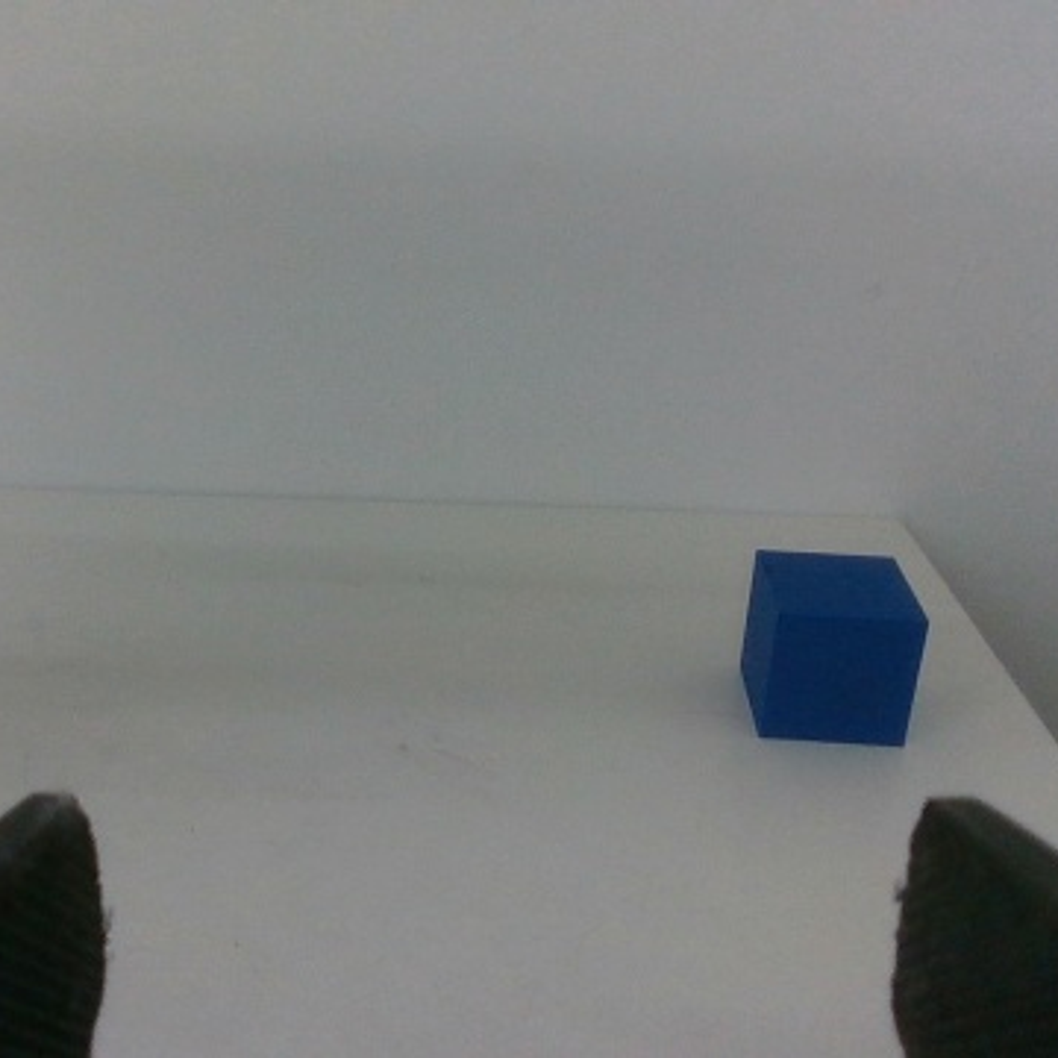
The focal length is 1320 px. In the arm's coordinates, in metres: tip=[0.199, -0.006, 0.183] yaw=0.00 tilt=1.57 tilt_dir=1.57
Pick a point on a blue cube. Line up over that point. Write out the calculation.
Blue cube: pixel (836, 648)
Going straight down, the gripper lands: below the picture
Error right in the picture ≈ 0.134 m
Error up in the picture ≈ 0.328 m
Picture right, in the arm's axes = (cos(yaw), sin(yaw)) = (cos(0.00), sin(0.00)) = (1.000, 0.000)
Picture up, in the arm's axes = (-sin(yaw), cos(yaw)) = (0.000, 1.000)
Move = error right · picture right + error up · picture up = 0.134 · (1.000, 0.000) + 0.328 · (0.000, 1.000) = (0.134, 0.328) m
Target = tip + move = (0.199, -0.006) + (0.134, 0.328) = (0.333, 0.322) m
Distance to move = √(0.134² + 0.328²) = 0.354 m
Lined up before the move (within 0.02 m)? 0.354 ≥ 0.02, so no
